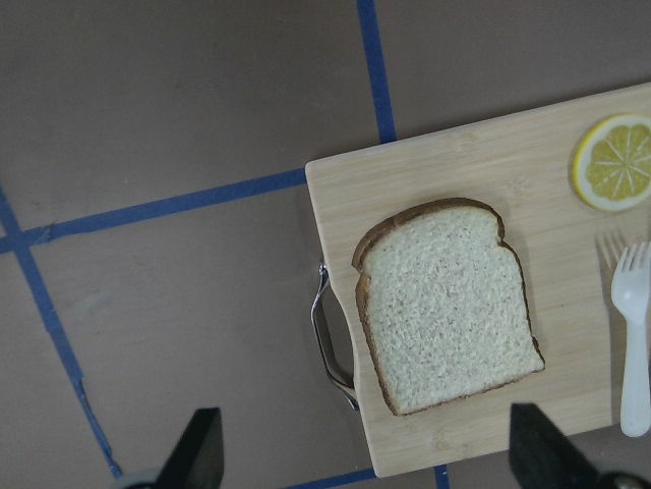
What's the depth of the spot at (429,58) in this frame?
Approx. 0.274 m.
What's the depth of the spot at (316,296) in this frame?
Approx. 0.312 m.
What's the depth of the spot at (368,176) in this frame?
Approx. 0.280 m.
What's the depth of the spot at (34,394) in this frame?
Approx. 0.327 m.
What's the depth of the spot at (271,342) in this frame?
Approx. 0.327 m.
What's the depth of the spot at (209,460) in this frame?
Approx. 0.129 m.
